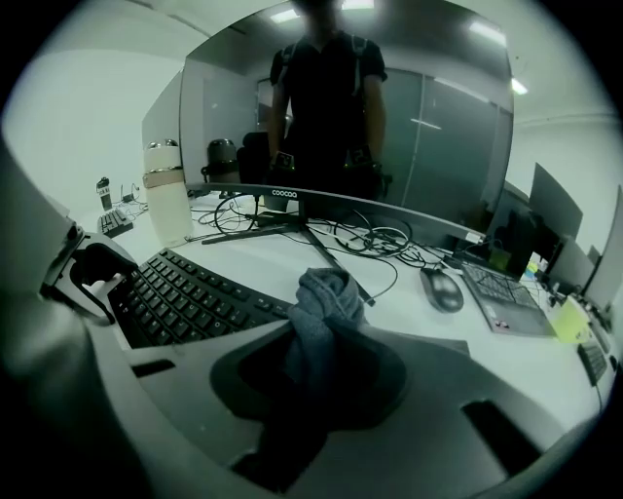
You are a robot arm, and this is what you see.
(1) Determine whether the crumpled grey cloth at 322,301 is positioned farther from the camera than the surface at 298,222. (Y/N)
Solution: N
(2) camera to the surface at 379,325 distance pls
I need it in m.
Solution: 0.155 m from the camera.
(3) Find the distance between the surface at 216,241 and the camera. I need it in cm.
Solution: The surface at 216,241 sits about 27.7 cm away.
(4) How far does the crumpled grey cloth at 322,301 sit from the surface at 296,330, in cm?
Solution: Close to 2.7 cm.
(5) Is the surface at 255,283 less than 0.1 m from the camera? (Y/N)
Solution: N
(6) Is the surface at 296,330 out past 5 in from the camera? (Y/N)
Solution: N
